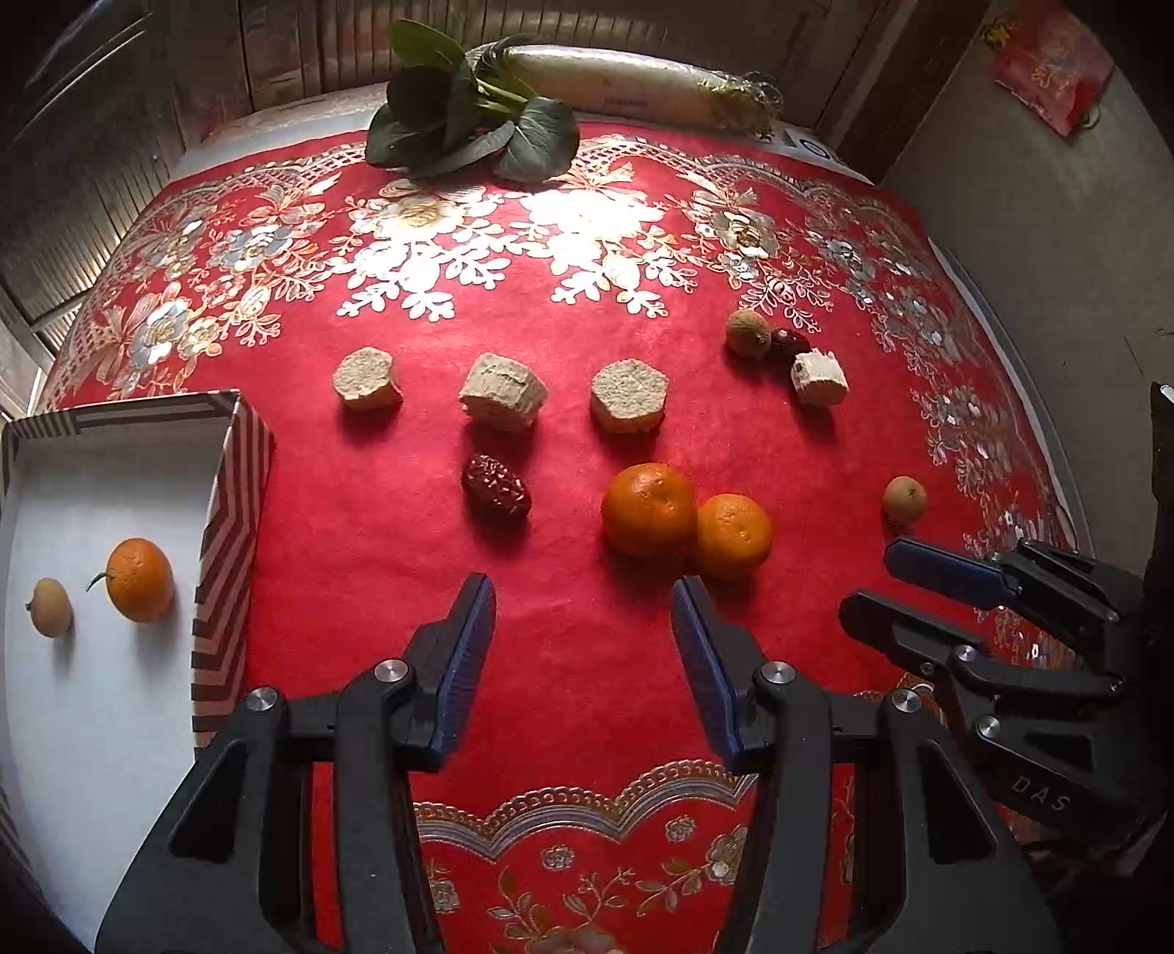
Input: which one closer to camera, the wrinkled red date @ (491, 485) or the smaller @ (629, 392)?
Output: The wrinkled red date.
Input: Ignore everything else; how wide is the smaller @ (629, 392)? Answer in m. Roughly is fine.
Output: 0.03 m.
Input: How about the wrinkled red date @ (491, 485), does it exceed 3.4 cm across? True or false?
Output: False.
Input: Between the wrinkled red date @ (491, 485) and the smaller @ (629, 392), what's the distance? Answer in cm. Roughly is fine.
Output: 7 cm.
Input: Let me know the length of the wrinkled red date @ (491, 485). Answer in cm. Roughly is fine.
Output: 3 cm.
